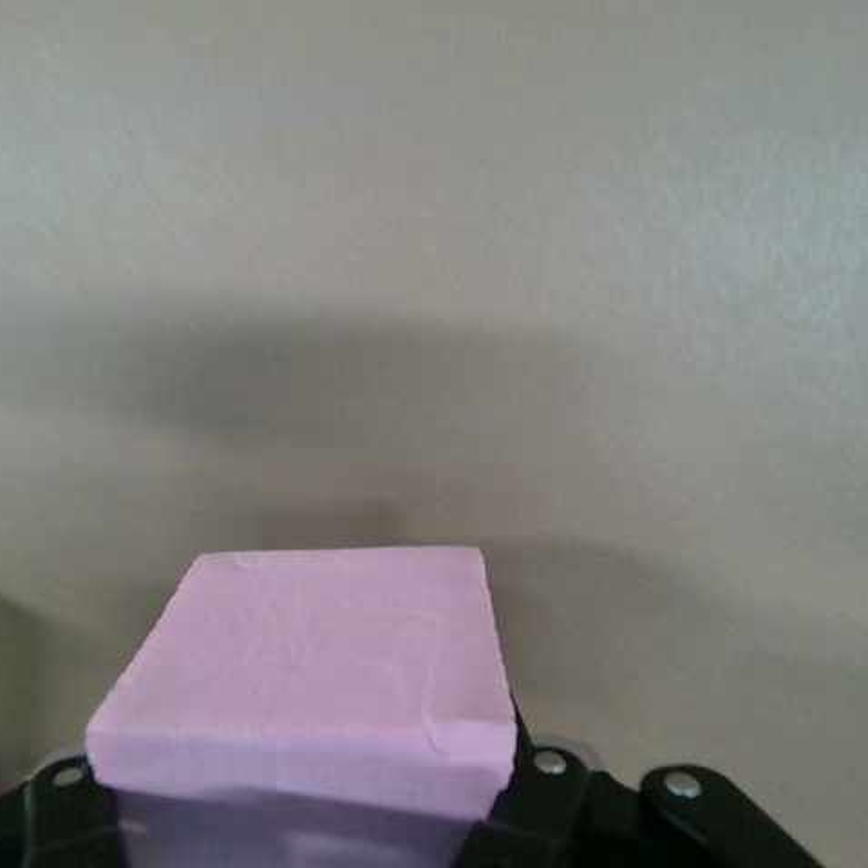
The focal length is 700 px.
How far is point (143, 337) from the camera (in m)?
0.213
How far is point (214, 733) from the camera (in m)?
0.102
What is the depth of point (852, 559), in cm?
18.2
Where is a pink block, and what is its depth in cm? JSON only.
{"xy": [328, 677], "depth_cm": 11.2}
